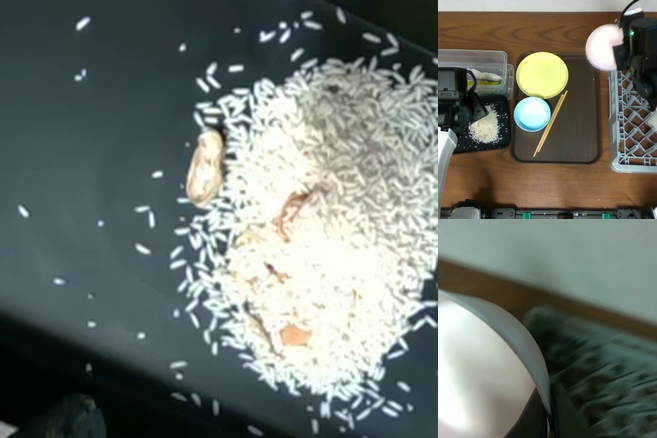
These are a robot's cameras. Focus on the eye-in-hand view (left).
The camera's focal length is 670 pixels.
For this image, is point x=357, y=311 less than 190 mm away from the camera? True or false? False.
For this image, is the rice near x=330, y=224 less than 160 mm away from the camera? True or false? False.
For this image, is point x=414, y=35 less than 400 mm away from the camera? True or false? True.
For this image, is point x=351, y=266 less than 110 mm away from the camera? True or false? False.
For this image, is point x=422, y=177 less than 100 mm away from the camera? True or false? False.
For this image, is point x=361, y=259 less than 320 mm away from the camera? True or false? True.
